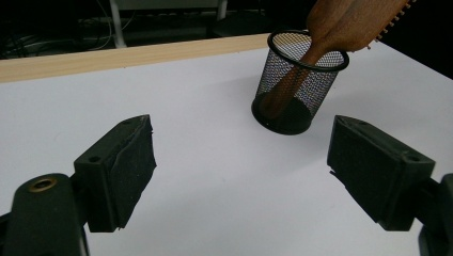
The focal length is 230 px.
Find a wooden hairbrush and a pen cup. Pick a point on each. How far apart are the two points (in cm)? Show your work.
Wooden hairbrush: at (346, 22), depth ≈ 24.6 cm
Pen cup: at (289, 121), depth ≈ 28.1 cm
Offset in the image plane ≈ 11.7 cm
Depth offset = 28.1 - 24.6 = 3.5 cm
Total distance = √(offset in the image plane² + depth offset²) = √(11.7² + 3.5²) = 12.2 cm
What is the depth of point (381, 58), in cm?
50.7
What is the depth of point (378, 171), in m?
0.076
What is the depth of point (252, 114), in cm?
31.2
